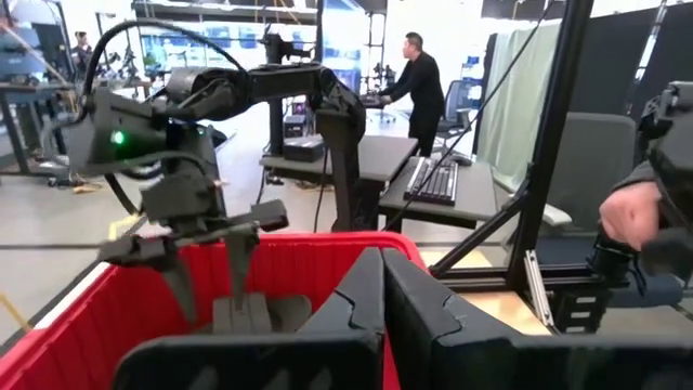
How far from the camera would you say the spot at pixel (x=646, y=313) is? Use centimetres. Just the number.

200.5

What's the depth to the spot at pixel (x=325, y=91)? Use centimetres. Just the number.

55.0

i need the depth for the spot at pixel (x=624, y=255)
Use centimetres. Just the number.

76.6

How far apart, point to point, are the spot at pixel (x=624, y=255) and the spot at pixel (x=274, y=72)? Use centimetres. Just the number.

82.4

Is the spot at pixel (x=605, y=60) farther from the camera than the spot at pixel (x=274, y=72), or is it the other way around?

spot at pixel (x=605, y=60)

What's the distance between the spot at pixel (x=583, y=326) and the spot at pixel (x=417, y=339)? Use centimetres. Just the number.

95.7

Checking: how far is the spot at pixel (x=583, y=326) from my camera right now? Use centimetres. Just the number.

81.5

